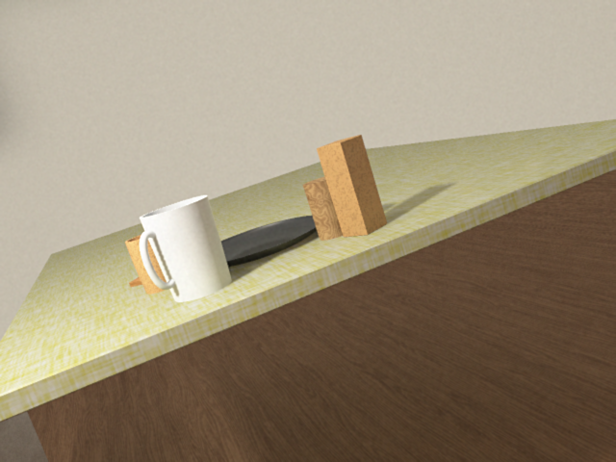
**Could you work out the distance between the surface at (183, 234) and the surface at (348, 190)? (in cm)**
24

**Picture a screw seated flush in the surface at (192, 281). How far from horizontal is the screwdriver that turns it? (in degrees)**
3

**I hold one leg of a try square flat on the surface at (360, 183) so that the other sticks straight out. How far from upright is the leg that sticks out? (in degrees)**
90

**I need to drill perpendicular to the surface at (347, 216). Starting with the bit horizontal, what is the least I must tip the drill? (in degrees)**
0

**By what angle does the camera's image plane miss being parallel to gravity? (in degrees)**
10

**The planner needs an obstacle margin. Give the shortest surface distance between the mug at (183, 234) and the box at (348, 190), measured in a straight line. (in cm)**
17

